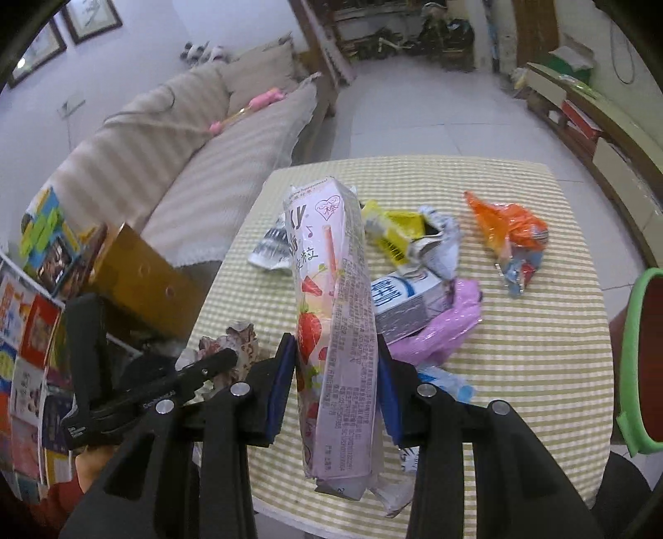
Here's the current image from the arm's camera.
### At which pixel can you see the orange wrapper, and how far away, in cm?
(x=510, y=232), 21.1 cm

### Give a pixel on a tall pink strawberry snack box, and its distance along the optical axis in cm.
(x=336, y=332), 9.7 cm

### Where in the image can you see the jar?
This photo doesn't show any jar.

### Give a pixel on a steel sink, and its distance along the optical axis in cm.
I can't spot any steel sink.

